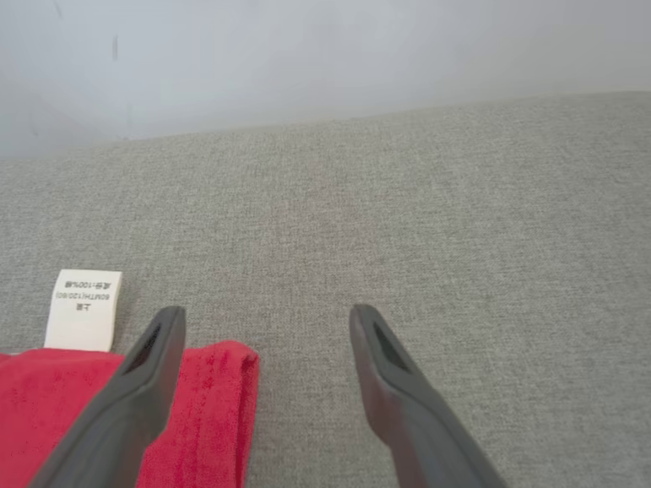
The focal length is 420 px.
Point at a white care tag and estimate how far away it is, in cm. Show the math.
Position in the image: (88, 288)
Edge pixels: (77, 349), (88, 270)
Apparent size = √((88 - 77)² + (349 - 270)²) = 80 px
Real size ≈ 3.0 cm
Depth = focal length · real size / apparent size = 420 · 3.0 / 80 = 15.8 cm
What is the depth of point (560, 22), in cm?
31.2
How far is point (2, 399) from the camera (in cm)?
14.1
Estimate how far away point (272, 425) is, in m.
0.133
